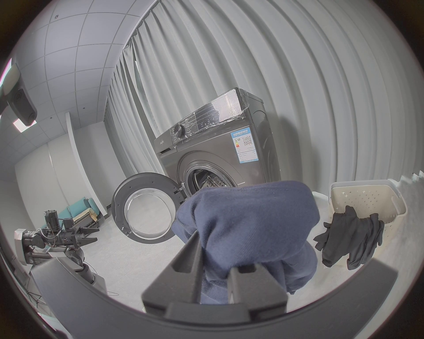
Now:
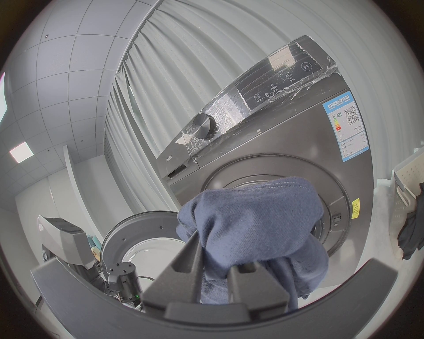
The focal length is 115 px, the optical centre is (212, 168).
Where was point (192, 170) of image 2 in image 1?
[173, 151]
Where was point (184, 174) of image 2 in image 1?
[169, 153]
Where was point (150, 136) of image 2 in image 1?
[150, 113]
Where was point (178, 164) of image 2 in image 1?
[166, 147]
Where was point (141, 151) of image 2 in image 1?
[141, 124]
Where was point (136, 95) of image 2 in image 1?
[141, 73]
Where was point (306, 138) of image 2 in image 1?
[222, 148]
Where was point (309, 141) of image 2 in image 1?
[223, 149]
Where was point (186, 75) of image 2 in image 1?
[186, 66]
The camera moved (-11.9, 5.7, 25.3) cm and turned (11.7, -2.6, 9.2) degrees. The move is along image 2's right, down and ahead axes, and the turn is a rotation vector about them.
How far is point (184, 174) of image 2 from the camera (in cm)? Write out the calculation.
In image 1: (169, 153)
Lens distortion: small
With the camera's turn undone = (169, 153) rotated by (-11.7, 2.6, -9.2) degrees = (175, 183)
Shift in x = 175 - 184 = -9 px, too small to triangulate
Depth by eye ≈ 36.7 cm
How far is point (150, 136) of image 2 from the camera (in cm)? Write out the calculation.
In image 1: (150, 113)
Lens distortion: too large to triangulate
Depth by eye ≈ 124.9 cm
